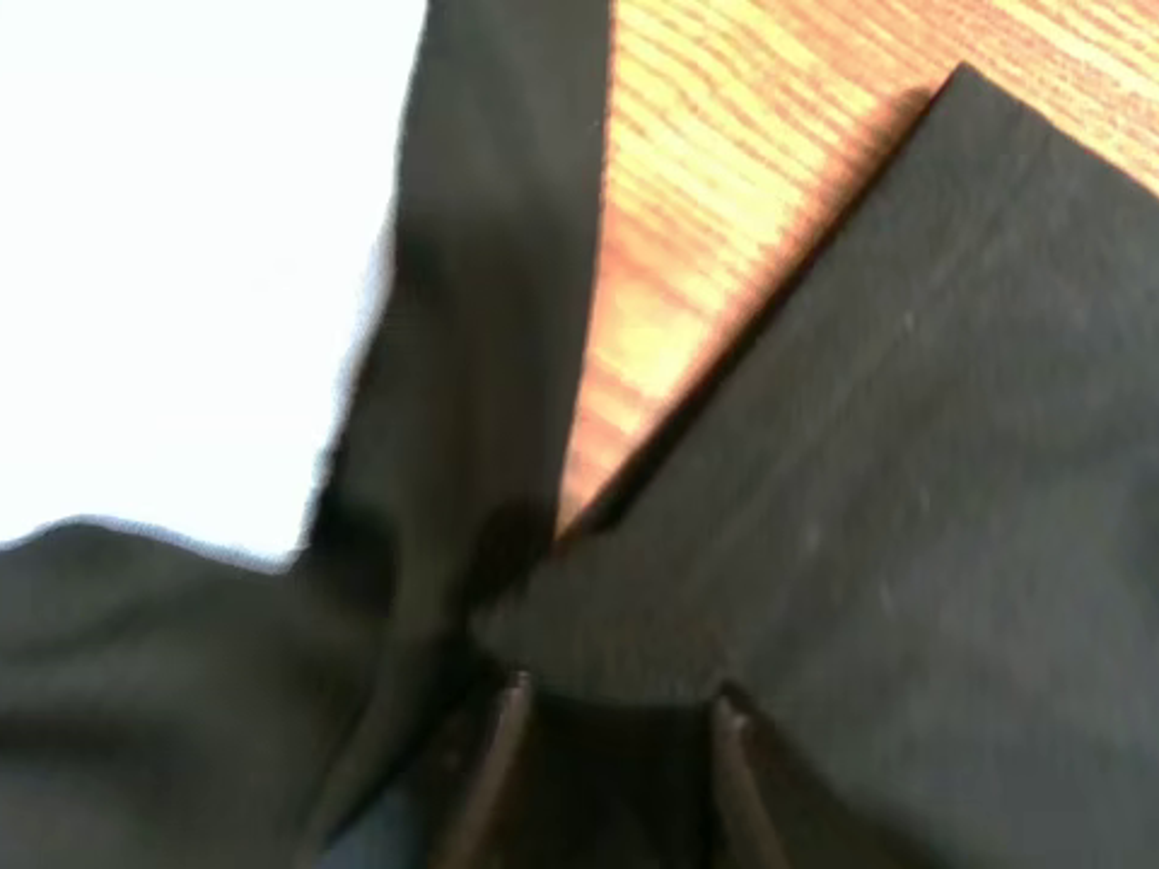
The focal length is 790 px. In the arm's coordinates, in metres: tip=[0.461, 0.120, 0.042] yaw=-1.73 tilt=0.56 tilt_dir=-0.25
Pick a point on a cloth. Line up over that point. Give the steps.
Cloth: at (177, 230)
Spot straight below the gripper: (604, 658)
Gap right in the picture ≈ -0.057 m
Gap up in the picture ≈ 0.060 m
Picture right, in the arm's axes = (cos(yaw), sin(yaw)) = (cos(-1.73), sin(-1.73)) = (-0.159, -0.987)
Picture up, in the arm's axes = (-sin(yaw), cos(yaw)) = (0.987, -0.159)
Move = gap right × picture right + gap up × picture up = -0.057 × (-0.159, -0.987) + 0.060 × (0.987, -0.159) = (0.068, 0.047) m
Goal = tip + move = (0.461, 0.120) + (0.068, 0.047) = (0.529, 0.167) m
Length of the move = √(0.068² + 0.047²) = 0.083 m
Lined up to begin with (within 0.02 m)? 0.083 ≥ 0.02, so no
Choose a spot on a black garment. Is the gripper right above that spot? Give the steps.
Black garment: at (954, 619)
Spot straight below the gripper: (604, 658)
Gap right in the picture ≈ 0.063 m
Gap up in the picture ≈ 0.007 m
Picture right, in the arm's axes = (cos(yaw), sin(yaw)) = (cos(-1.73), sin(-1.73)) = (-0.159, -0.987)
Picture up, in the arm's axes = (-sin(yaw), cos(yaw)) = (0.987, -0.159)
Move = gap right × picture right + gap up × picture up = 0.063 × (-0.159, -0.987) + 0.007 × (0.987, -0.159) = (-0.003, -0.063) m
Goal = tip + move = (0.461, 0.120) + (-0.003, -0.063) = (0.458, 0.057) m
Length of the move = √((-0.003)² + (-0.063)²) = 0.063 m
Lined up (within 0.02 m)? 0.063 ≥ 0.02, so no
